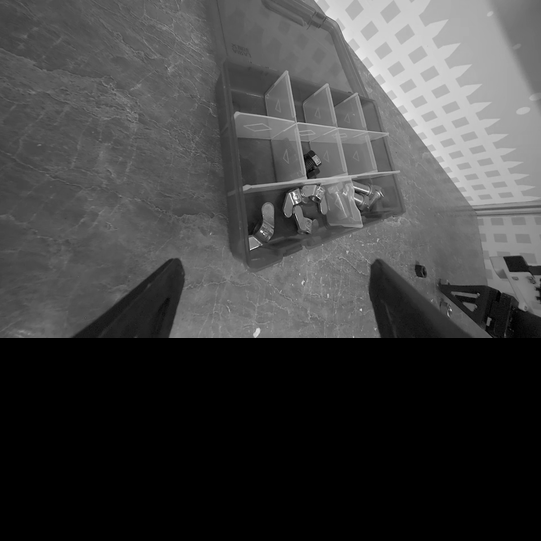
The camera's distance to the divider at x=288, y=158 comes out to 9.0 in.
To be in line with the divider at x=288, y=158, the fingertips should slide 0.8 in right.
